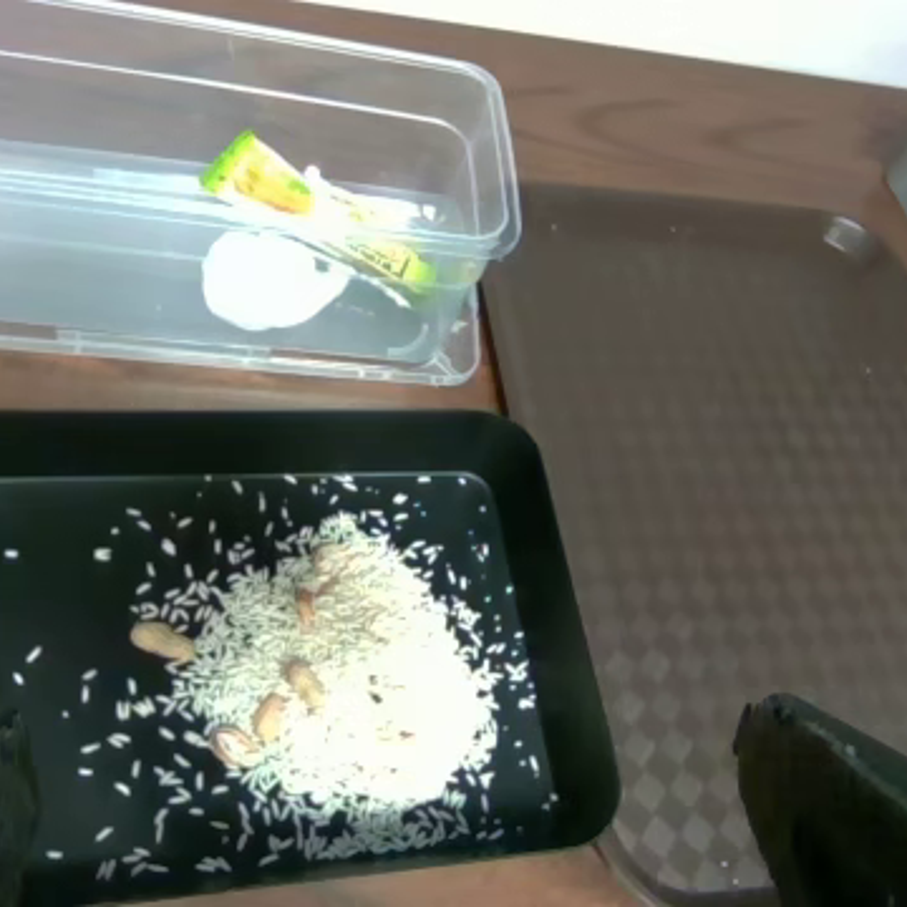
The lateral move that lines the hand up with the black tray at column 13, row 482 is 16.2 cm left.
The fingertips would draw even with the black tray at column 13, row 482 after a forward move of 24.7 cm.
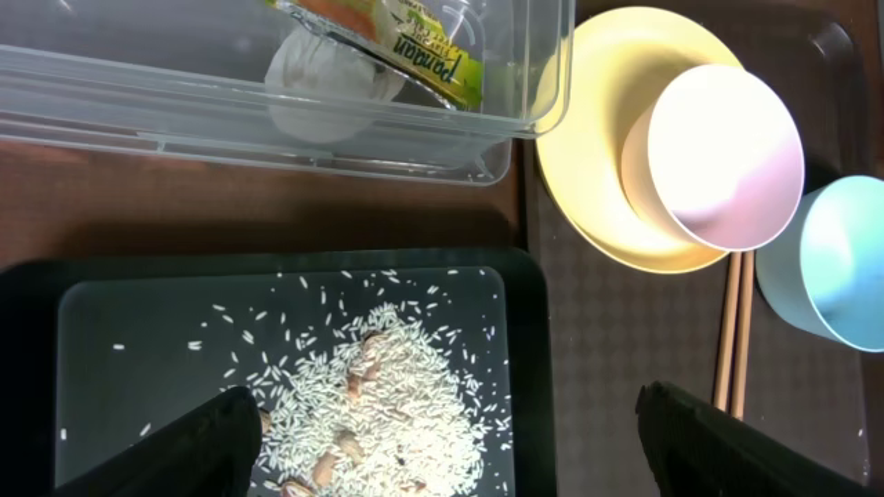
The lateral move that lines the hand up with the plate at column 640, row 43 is 14.0 cm right.
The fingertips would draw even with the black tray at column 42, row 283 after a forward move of 11.7 cm.
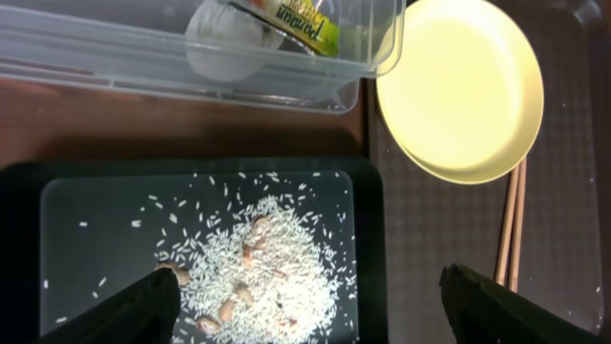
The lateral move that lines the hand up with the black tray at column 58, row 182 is 18.7 cm left.
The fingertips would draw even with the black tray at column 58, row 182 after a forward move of 13.3 cm.
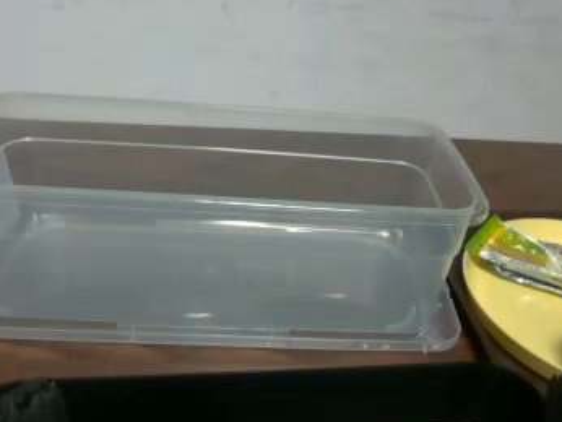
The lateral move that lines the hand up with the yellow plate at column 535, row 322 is 15.8 cm right.
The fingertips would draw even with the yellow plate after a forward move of 21.9 cm.
